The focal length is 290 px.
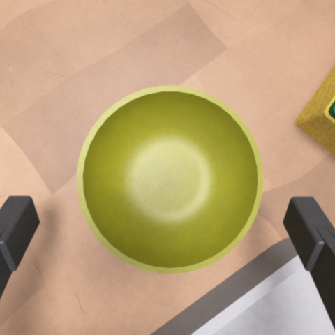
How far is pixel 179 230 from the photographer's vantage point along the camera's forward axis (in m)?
0.17

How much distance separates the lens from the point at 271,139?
18.2 centimetres

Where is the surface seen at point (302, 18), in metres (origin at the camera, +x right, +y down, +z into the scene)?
(0.087, -0.097, 0.187)

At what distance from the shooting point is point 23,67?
16.6 cm

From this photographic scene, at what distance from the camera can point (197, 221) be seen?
16.8 cm

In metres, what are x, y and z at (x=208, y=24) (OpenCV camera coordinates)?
(0.026, -0.090, 0.179)

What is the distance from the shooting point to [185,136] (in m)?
0.17

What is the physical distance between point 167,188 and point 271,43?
0.12m

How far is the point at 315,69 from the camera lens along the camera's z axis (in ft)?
0.61

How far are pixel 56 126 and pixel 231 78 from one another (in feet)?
0.36

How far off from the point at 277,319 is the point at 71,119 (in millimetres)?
174

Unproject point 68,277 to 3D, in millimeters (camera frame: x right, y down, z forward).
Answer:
(-58, 64, 165)

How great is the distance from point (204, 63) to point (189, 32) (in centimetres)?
2.1

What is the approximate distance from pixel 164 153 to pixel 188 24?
0.269 feet

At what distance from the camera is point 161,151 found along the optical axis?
17.0 cm

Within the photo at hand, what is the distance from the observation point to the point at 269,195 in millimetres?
181

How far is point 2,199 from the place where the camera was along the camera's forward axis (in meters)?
0.16
